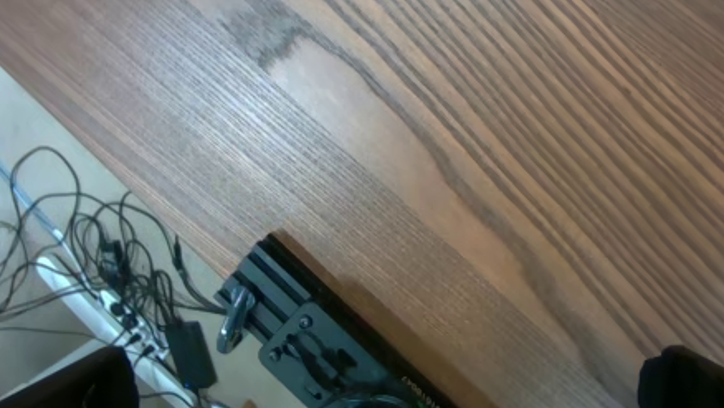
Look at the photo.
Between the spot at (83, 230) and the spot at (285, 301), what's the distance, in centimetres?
Roughly 151.8 centimetres.
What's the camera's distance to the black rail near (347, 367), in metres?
Roughly 0.354 metres.
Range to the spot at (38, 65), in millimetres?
Roughly 398 millimetres.
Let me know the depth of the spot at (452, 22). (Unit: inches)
Roughly 11.2 inches.
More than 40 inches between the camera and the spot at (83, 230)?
Yes.
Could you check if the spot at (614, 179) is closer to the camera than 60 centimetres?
Yes.
